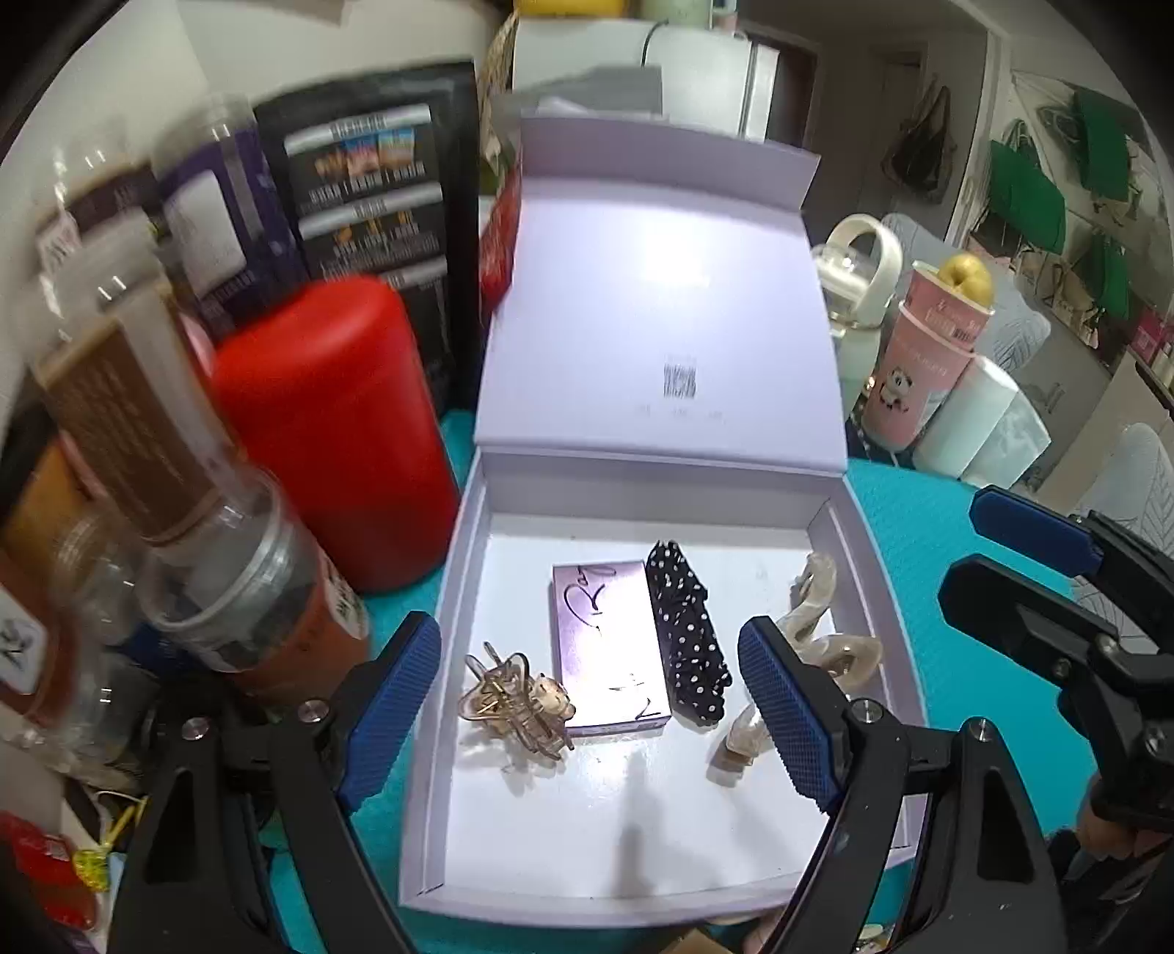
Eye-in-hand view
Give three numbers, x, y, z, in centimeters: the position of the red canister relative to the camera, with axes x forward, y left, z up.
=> [14.8, 10.1, 4.1]
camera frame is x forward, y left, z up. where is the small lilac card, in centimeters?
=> [20.6, -1.2, -8.1]
